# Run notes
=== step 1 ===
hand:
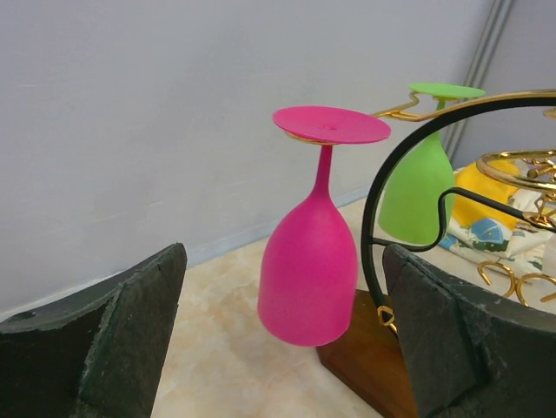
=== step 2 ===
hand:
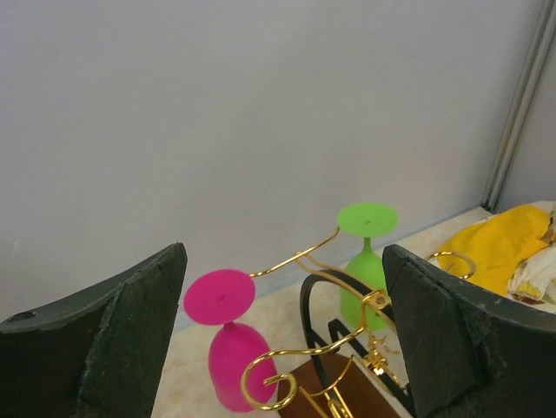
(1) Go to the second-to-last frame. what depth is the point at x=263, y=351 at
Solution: 14.1 in.
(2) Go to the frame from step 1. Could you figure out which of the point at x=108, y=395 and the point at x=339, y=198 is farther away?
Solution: The point at x=339, y=198.
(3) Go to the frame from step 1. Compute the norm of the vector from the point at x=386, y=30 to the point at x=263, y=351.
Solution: 20.2 in.
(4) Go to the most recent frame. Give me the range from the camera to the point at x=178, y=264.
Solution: 5.5 in.
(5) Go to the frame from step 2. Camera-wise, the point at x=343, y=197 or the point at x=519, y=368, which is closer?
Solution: The point at x=519, y=368.
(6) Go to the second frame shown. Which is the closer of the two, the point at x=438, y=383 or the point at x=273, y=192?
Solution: The point at x=438, y=383.
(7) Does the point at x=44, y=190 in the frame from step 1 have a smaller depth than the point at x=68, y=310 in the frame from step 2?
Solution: No.
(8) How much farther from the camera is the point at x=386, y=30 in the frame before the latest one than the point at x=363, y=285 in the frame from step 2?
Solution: 9.4 in.
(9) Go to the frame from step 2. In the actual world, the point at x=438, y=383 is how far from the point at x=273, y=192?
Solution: 20.0 in.
